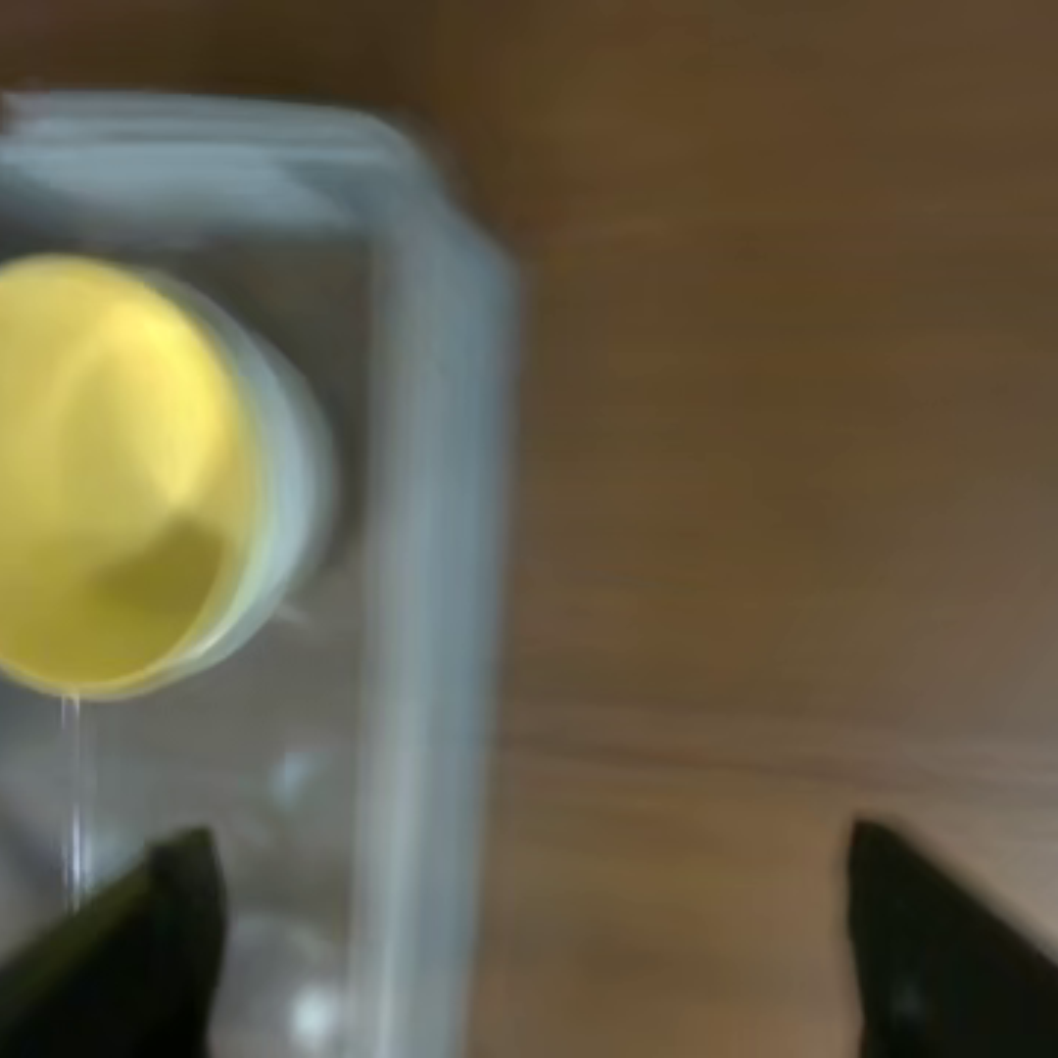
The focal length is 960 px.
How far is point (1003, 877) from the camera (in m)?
0.266
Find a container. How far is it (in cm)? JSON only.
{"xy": [307, 747], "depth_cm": 33.2}
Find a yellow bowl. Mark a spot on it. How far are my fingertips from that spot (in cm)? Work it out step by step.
Where the fingertips would meet: at (509, 875), depth ≈ 9.5 cm
Yellow bowl: at (80, 483), depth ≈ 28.8 cm
Ahead = object depth − fingertip depth = 28.8 − 9.5 = 19.3 cm
Right of the fingertips ≈ -13.0 cm
Down from the fingertips ≈ -4.7 cm
Straight-line distance = √(ahead² + right² + down²) = √(19.3² + (-13.0)² + (-4.7)²) = 23.7 cm
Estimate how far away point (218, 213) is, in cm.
26.8
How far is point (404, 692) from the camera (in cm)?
31.6
